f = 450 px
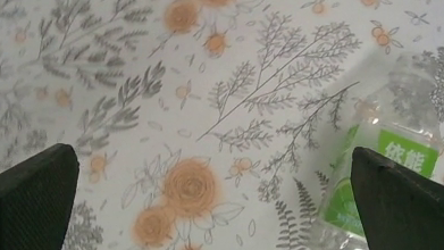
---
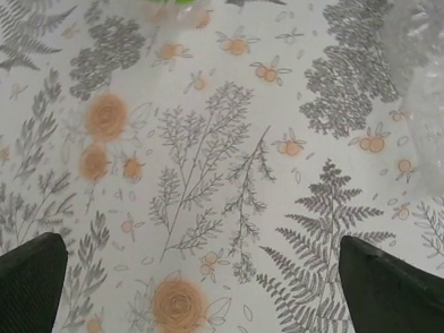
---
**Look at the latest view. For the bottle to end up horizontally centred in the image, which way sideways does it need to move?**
left

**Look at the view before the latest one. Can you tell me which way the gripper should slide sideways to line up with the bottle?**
right

